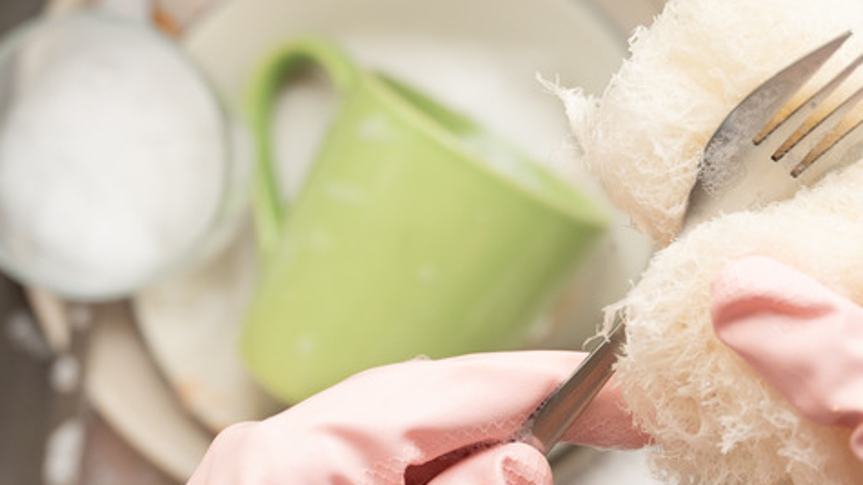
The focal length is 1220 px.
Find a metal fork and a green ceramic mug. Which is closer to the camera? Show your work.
Metal fork: pixel (747, 184), depth ≈ 27.4 cm
Green ceramic mug: pixel (398, 235), depth ≈ 36.0 cm
Depths: 27.4 < 36.0
Closer: metal fork
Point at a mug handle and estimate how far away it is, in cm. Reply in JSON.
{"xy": [266, 118], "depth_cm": 41.6}
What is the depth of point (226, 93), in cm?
42.4
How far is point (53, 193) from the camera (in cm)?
42.1
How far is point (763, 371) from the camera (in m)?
0.263
